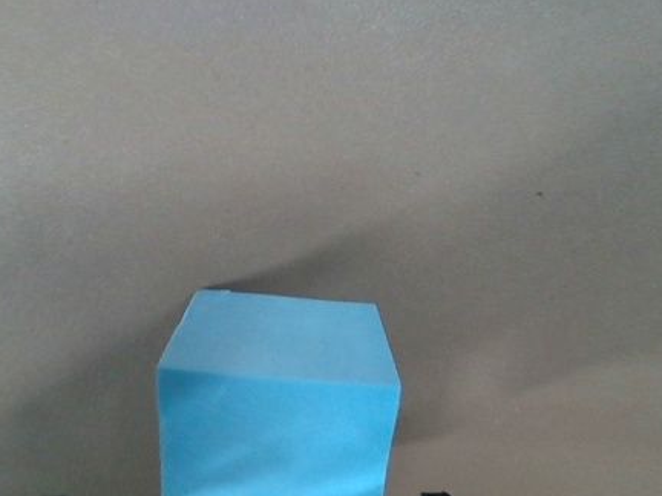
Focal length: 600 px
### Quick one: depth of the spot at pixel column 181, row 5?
Maybe 0.177 m.

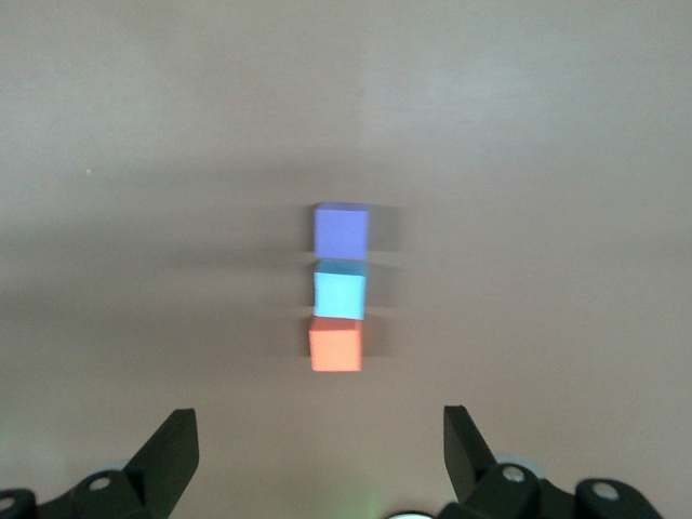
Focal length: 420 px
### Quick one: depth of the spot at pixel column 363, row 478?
Maybe 0.701 m.

